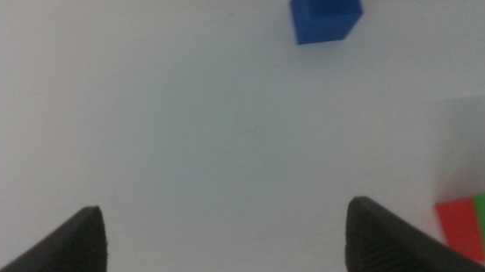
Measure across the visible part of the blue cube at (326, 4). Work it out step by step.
Actual size: about 6.6 cm
Endpoints: (291, 9), (358, 1)
Size in the image = sqrt((358 - 291)^2 + (9 - 1)^2) = 67 px
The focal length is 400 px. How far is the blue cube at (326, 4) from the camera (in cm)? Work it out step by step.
Distance = focal length * actual size / size in the image = 400 * 6.6 / 67 = 39.4 cm
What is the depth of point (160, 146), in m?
0.38
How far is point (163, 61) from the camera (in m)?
0.41
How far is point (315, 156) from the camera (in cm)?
38.7
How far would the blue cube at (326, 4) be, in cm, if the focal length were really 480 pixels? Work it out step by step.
Distance = focal length * actual size / size in the image = 480 * 6.6 / 67 = 47.3 cm
